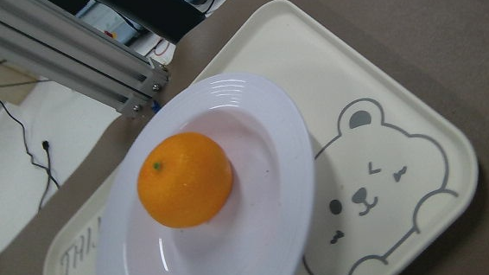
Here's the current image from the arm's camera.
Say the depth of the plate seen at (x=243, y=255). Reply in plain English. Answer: About 29.8 cm.
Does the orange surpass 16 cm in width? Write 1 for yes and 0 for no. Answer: 0
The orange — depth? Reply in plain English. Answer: The depth is 30.2 cm.
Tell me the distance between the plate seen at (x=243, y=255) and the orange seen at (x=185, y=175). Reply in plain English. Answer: They're about 7.3 cm apart.
